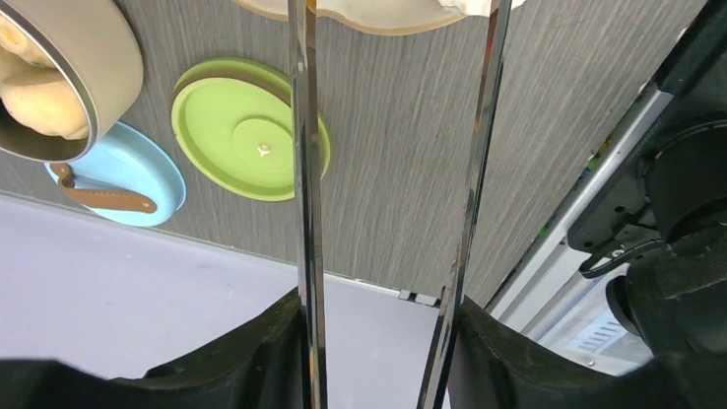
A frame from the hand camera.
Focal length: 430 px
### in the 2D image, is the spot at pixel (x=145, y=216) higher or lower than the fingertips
higher

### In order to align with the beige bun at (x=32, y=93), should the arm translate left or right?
left

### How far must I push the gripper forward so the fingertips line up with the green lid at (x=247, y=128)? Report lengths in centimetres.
16.1 centimetres

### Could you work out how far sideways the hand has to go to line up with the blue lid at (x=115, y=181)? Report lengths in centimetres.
21.4 centimetres left

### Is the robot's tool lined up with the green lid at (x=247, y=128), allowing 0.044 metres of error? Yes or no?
no

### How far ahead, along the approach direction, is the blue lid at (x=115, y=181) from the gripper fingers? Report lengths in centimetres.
17.2 centimetres

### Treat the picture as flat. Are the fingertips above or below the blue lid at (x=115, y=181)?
below

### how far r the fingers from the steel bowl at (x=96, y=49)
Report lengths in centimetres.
21.3 centimetres

